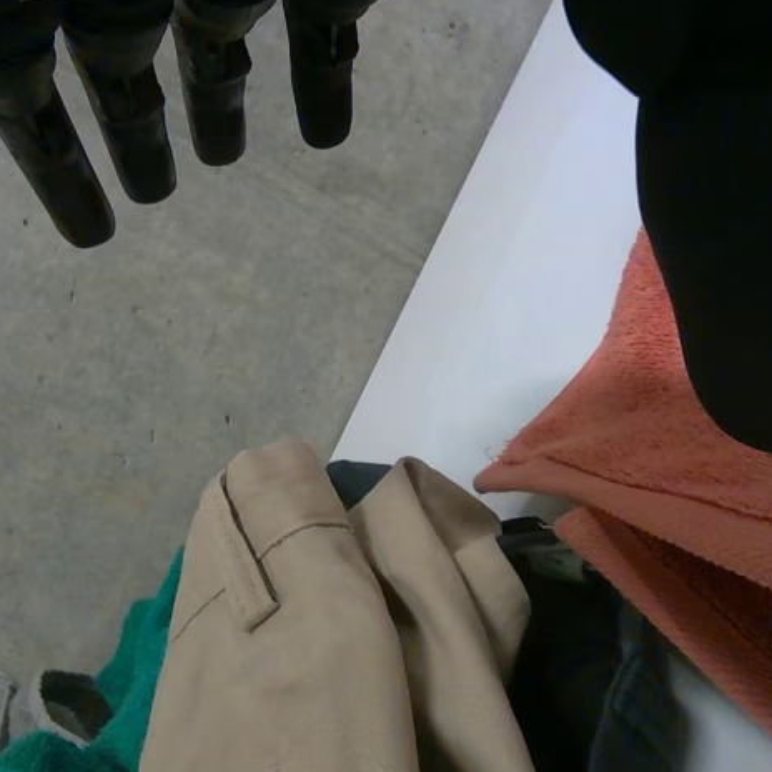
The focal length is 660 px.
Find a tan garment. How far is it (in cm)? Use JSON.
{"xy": [345, 643], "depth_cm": 16.4}
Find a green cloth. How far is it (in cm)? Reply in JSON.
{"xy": [40, 759], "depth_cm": 24.8}
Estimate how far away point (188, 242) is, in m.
0.560
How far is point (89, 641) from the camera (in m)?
0.557
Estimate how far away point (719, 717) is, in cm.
16.4
